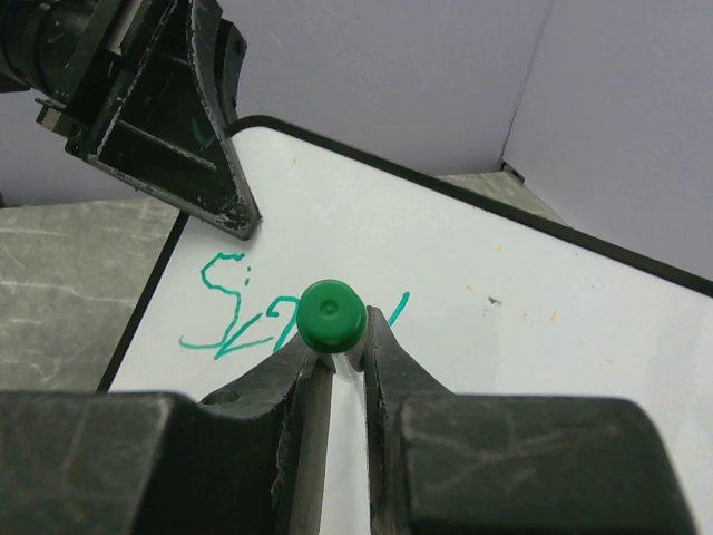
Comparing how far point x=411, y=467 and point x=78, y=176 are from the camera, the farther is point x=78, y=176.
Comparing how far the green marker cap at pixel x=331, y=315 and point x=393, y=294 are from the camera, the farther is point x=393, y=294.
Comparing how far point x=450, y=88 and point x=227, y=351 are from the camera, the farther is point x=450, y=88.
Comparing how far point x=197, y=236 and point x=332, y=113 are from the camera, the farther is point x=332, y=113.
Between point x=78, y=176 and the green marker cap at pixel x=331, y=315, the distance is 58.8 centimeters.
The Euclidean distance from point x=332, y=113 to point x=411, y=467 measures 61.5 centimeters.
